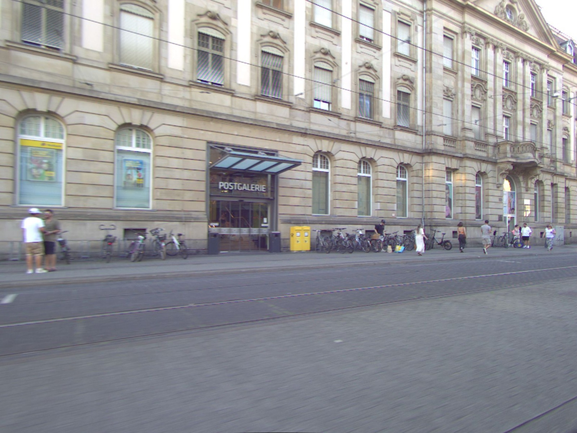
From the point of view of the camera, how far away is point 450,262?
14.0m

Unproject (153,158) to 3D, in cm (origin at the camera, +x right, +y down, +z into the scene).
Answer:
(-597, -246, 1558)

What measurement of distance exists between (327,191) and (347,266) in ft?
30.1

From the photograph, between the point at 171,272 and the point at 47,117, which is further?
the point at 47,117

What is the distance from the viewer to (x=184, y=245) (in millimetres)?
14078

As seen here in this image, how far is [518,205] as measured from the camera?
29978 mm

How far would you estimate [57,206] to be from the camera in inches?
532

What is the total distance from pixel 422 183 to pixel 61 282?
22.3 metres

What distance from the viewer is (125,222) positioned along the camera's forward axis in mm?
14544

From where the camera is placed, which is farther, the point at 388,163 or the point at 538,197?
the point at 538,197

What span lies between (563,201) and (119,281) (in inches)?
1679

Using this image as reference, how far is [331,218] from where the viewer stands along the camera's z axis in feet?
66.9

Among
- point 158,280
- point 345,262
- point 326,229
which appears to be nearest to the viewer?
point 158,280

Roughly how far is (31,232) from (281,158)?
32.3 feet

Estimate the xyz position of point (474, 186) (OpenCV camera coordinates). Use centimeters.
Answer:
(1437, -224, 2788)

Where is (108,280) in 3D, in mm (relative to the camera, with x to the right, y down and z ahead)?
(-4415, 1511, 8576)

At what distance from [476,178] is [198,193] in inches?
864

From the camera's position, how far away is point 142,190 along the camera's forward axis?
15828 millimetres

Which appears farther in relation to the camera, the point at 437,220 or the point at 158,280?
the point at 437,220

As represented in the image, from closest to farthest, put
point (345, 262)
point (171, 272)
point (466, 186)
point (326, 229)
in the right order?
point (171, 272)
point (345, 262)
point (326, 229)
point (466, 186)

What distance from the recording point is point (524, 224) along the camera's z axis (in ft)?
98.0

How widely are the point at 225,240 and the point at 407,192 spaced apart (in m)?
12.7

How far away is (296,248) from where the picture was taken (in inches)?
727
